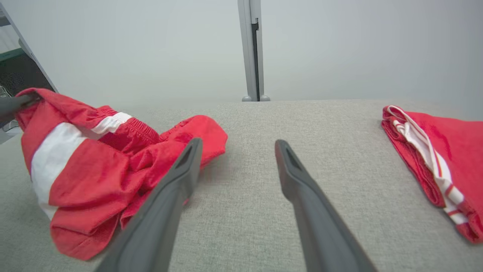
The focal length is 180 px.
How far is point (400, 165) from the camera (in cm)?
22.0
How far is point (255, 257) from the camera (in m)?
0.162
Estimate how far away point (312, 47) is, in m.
0.567
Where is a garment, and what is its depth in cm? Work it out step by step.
Location: (113, 162)
Opposite edges: (98, 253), (122, 112)
Size in pixels = sqrt((122 - 98)^2 + (253 - 112)^2) = 143 px
True size ≈ 15.4 cm
Distance from the camera = focal length * true size / size in pixels = 180 * 15.4 / 143 = 19.4 cm
